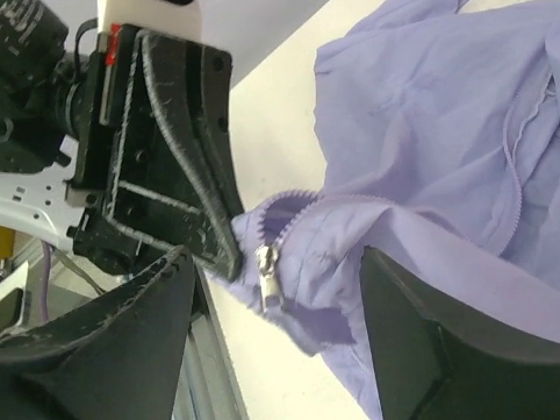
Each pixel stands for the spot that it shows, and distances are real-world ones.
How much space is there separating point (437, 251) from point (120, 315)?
13.7cm

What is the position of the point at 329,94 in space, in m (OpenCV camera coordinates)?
(0.058, -0.134, 0.526)

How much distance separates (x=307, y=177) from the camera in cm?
53.5

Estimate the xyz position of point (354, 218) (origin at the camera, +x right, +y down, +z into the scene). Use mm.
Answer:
(31, 3, 189)

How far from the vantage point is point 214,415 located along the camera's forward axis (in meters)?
0.46

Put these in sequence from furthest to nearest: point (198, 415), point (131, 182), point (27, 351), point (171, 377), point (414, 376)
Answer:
point (198, 415)
point (131, 182)
point (171, 377)
point (414, 376)
point (27, 351)

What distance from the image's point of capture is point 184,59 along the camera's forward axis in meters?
0.22

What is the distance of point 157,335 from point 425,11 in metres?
0.55

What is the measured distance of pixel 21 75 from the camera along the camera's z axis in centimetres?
25.2

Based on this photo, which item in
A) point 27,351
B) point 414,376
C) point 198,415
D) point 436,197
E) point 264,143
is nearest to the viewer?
point 27,351

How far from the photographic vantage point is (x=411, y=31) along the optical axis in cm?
50.7

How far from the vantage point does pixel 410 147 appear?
1.414ft

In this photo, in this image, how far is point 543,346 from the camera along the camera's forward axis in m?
0.07

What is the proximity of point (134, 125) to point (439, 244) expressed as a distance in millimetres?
153

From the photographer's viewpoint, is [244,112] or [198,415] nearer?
[198,415]

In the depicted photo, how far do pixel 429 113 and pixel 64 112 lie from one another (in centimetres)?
33.0

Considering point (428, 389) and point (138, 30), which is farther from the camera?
point (138, 30)

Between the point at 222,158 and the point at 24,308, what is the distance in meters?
0.73

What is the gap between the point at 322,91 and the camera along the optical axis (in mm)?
537

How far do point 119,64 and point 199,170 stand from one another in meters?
0.06

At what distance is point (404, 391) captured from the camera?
0.10 metres

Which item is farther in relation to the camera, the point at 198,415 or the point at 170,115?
the point at 198,415

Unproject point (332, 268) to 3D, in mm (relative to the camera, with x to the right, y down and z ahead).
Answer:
(22, 24, 185)
